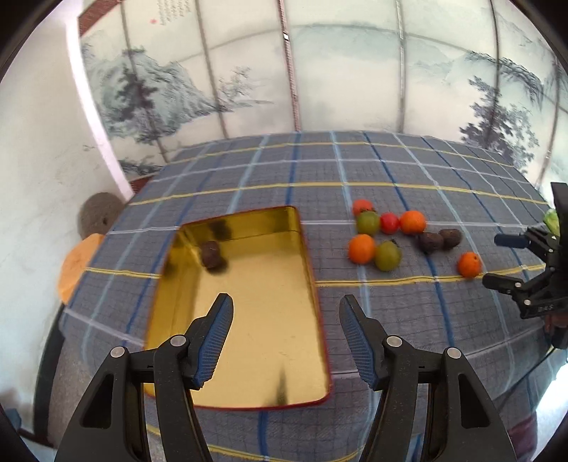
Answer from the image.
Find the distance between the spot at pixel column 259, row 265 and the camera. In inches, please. about 11.5 in
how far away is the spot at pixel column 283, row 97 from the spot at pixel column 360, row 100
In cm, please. about 35.6 cm
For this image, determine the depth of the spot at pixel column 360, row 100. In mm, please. about 792 mm
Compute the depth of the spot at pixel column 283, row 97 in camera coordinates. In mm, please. about 852 mm
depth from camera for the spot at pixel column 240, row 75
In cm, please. about 84.5 cm
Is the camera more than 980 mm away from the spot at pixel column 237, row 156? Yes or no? no
